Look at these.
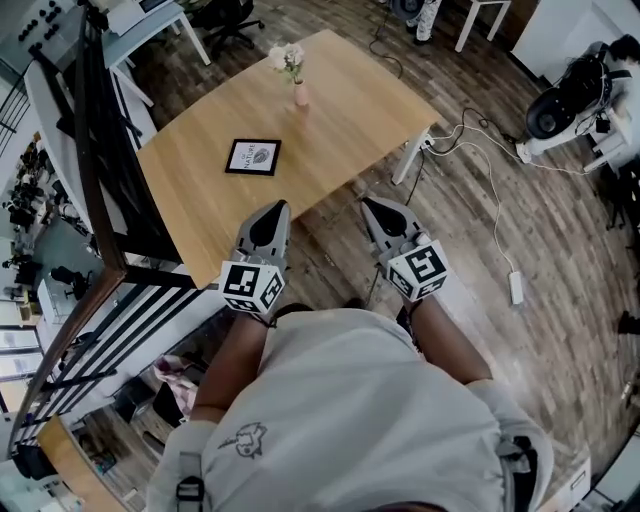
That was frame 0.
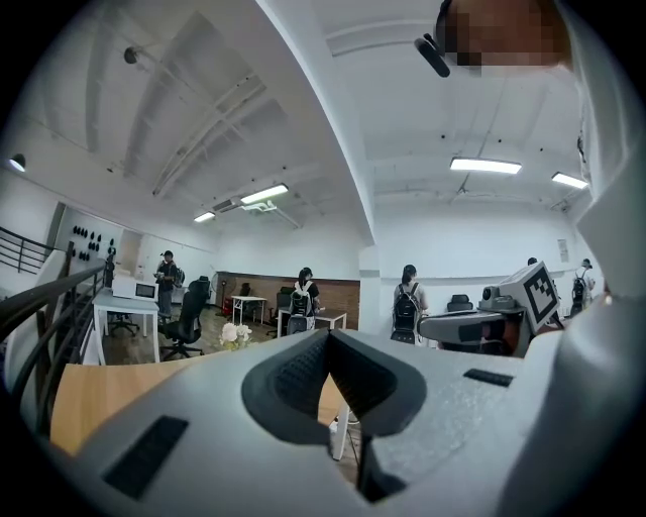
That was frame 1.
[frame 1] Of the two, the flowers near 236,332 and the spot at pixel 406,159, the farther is the spot at pixel 406,159.
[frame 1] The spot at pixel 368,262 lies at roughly 2.94 metres from the camera.
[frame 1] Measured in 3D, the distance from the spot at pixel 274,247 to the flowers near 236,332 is 3.74 metres.
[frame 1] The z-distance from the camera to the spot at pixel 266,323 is 3.74 metres.
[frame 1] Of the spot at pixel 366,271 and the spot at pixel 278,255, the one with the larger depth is the spot at pixel 278,255.
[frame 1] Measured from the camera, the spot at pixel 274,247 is 4.12 metres away.
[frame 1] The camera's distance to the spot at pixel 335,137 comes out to 0.81 metres.
